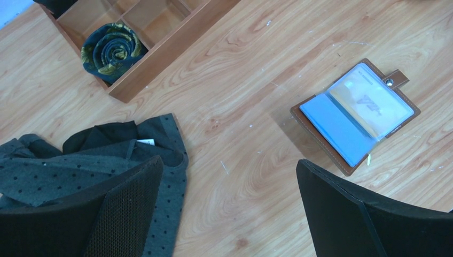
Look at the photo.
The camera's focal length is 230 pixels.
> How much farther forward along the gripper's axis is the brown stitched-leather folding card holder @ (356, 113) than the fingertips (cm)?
13.6 centimeters
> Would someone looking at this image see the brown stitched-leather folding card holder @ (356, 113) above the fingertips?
yes
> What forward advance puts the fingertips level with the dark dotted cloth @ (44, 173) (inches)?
2.5 inches
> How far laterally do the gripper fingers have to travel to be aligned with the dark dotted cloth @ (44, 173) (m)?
0.245 meters to the left
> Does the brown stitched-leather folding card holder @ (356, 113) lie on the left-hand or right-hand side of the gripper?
right
